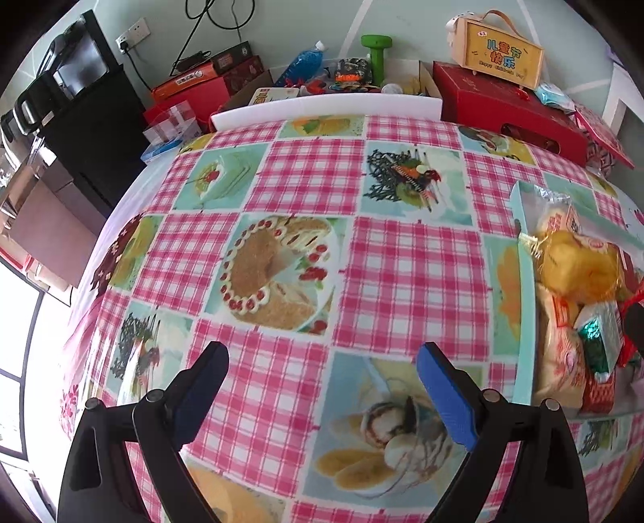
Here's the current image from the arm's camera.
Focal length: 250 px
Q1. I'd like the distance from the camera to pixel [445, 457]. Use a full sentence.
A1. From the lens, pixel [445, 457] is about 125 millimetres away.

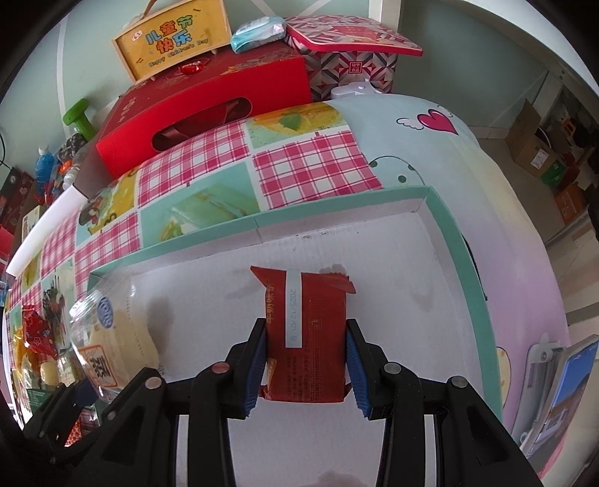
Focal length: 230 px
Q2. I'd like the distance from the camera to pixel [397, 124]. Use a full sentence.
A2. From the lens, pixel [397, 124] is about 195 millimetres away.

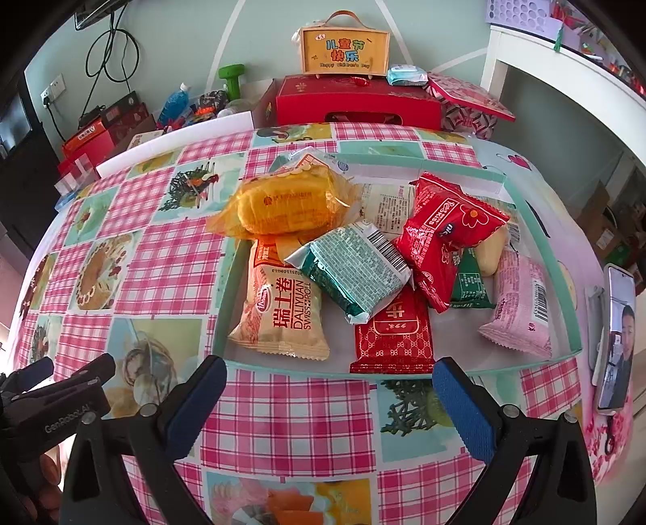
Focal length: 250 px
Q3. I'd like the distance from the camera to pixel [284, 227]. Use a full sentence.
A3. From the lens, pixel [284, 227] is about 171 millimetres away.

